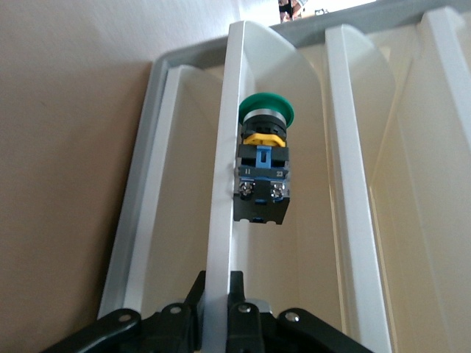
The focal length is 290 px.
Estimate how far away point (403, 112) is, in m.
0.245
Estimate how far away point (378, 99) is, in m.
0.254
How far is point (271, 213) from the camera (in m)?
0.161
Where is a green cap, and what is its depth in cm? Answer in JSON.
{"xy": [259, 101], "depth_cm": 18.1}
